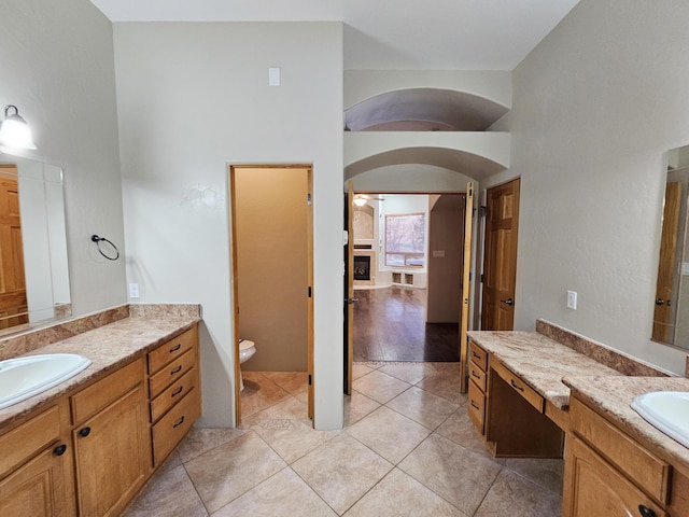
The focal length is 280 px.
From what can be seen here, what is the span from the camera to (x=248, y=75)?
6.78ft

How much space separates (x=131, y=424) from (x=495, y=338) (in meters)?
2.32

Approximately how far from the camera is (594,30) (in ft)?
5.48

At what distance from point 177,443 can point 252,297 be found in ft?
4.74

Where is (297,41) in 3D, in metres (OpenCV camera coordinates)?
(-0.34, -1.59, 2.05)

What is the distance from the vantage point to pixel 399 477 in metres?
1.78

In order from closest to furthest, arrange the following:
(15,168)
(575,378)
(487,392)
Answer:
(575,378) → (15,168) → (487,392)

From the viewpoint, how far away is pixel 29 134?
1410 millimetres

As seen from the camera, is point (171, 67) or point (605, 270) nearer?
point (605, 270)

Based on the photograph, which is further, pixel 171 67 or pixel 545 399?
pixel 171 67

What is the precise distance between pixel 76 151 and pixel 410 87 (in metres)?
2.63

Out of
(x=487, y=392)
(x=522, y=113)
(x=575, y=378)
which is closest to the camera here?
(x=575, y=378)

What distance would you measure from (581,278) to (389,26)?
2196 mm

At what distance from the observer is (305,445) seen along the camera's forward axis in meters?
2.05

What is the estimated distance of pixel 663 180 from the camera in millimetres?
1323

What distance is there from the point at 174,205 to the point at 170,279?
571 millimetres

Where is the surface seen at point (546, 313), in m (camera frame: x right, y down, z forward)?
(1.49, 0.41, 2.07)

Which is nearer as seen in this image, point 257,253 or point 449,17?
point 449,17

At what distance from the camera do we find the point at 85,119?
183 cm

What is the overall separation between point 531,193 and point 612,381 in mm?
1561

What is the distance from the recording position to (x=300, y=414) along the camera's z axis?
240 centimetres

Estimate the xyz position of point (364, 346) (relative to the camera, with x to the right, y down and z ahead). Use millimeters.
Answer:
(286, 1260, 4012)

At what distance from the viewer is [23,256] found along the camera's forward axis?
150 cm
